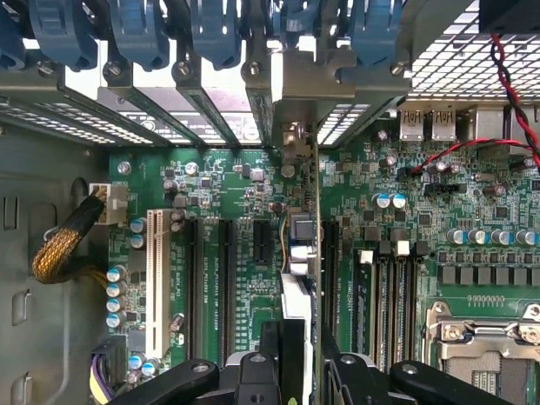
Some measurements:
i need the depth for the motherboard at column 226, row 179 Approximately 8.2 inches
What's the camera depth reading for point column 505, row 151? Approximately 7.1 inches
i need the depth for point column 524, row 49 Approximately 4.6 inches
